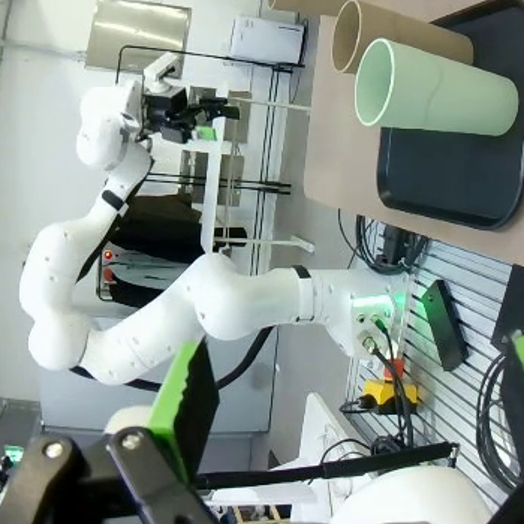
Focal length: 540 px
Grasp planning: width of the mint cup near 413,89 (millimeters)?
73 mm
real length of the mint cup near 413,89 (millimeters)?
173 mm
What distance is the black rounded-square tray near 464,178 from the camera at (millimeters)?
629 mm
